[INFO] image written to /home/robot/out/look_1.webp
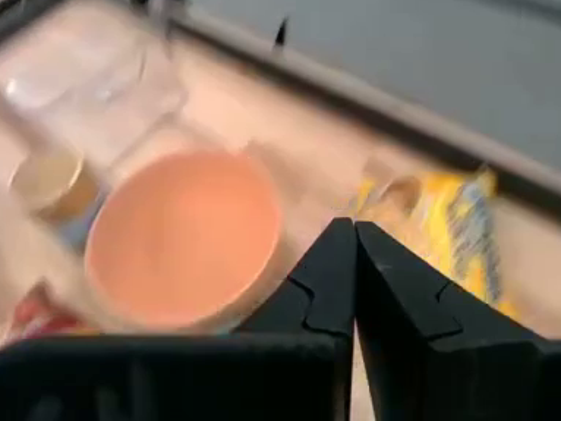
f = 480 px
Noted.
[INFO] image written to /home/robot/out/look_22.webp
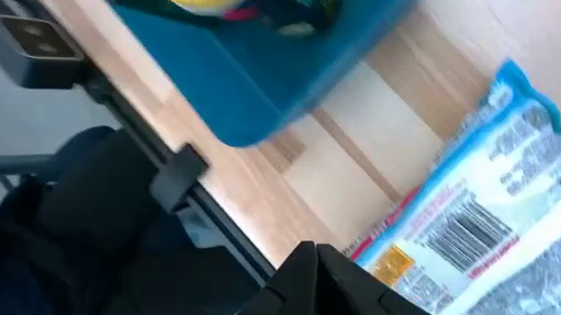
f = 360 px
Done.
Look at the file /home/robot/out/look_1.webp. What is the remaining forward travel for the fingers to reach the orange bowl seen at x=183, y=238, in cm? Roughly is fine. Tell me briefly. Roughly 27 centimetres ahead of the tips.
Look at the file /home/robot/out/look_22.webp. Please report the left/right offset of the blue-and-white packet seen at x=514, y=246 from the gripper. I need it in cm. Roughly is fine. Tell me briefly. About 9 centimetres to the right, I think.
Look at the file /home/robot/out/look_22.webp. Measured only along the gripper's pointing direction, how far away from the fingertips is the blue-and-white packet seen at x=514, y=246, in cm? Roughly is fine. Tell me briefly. 4 centimetres.
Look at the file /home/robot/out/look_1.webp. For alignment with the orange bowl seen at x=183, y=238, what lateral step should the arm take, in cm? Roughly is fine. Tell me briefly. 12 centimetres to the left or so.
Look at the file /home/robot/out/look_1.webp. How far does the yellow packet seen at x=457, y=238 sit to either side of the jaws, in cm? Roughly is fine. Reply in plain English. Roughly 10 centimetres to the right for the yellow packet seen at x=457, y=238.
